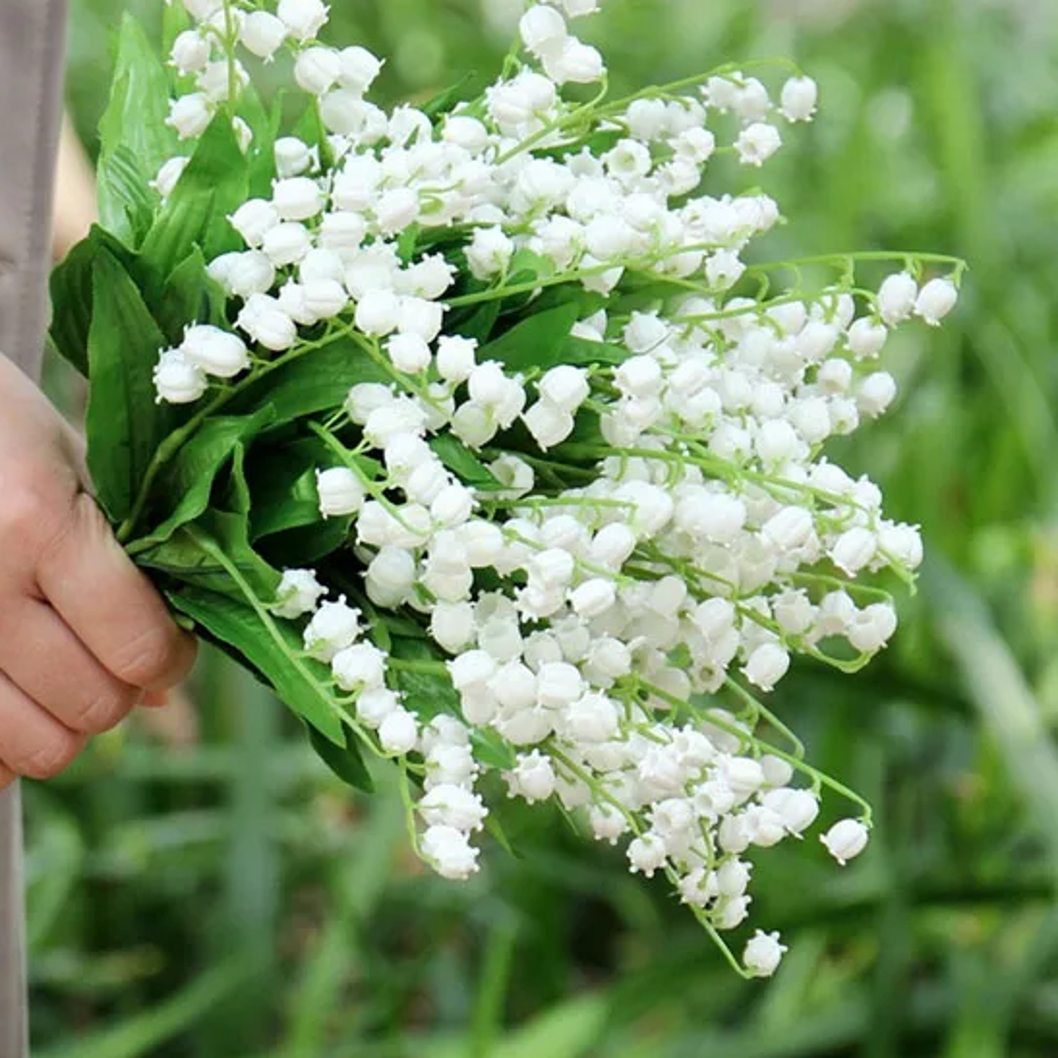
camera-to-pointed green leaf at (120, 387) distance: 81.6 centimetres
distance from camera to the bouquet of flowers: 77.1 centimetres
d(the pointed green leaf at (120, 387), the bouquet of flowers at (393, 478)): 8.2 centimetres
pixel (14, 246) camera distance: 98.5 centimetres
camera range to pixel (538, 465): 82.5 centimetres
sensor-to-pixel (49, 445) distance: 82.7 centimetres
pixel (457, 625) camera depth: 78.1 centimetres
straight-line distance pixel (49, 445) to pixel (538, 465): 12.1 centimetres
